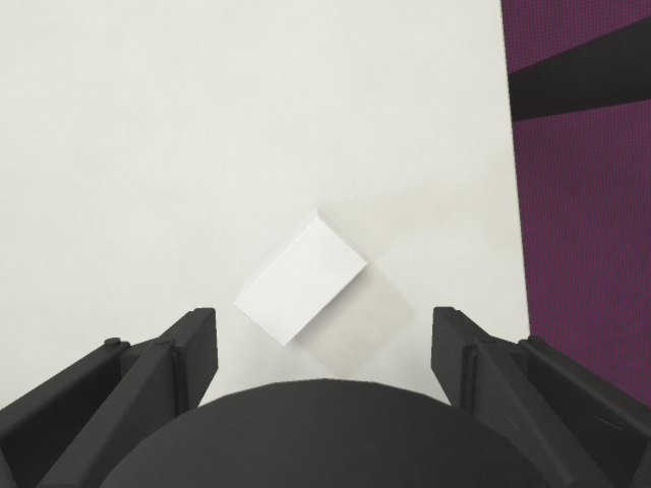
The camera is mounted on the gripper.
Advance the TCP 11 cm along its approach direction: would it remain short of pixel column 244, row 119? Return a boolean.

true

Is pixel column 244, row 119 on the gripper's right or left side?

left

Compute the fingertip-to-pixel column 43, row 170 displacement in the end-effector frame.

19.5 cm left, 6.6 cm up, 13.6 cm forward

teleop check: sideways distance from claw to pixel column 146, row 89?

11.9 cm left

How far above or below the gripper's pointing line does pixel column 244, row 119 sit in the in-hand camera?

10.0 cm up

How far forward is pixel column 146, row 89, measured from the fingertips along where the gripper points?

13.7 cm

